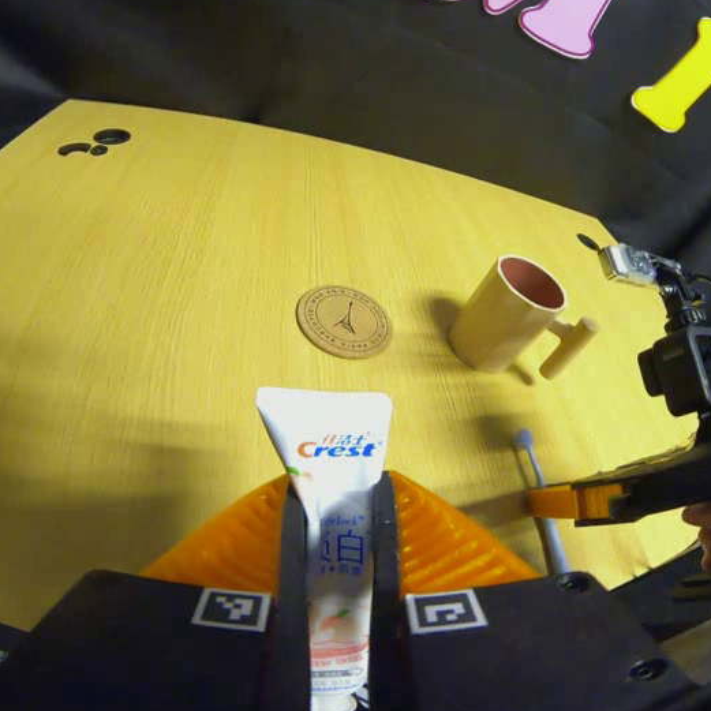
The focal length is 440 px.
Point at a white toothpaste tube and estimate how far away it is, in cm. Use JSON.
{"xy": [325, 423], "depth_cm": 12.6}
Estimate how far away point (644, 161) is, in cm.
70.6
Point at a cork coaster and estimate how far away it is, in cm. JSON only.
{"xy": [343, 321], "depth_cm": 40.5}
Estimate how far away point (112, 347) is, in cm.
30.3
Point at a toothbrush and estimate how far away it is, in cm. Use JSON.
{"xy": [526, 437], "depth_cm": 35.8}
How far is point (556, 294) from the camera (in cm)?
38.3
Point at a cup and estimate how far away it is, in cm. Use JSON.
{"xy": [513, 307], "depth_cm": 36.0}
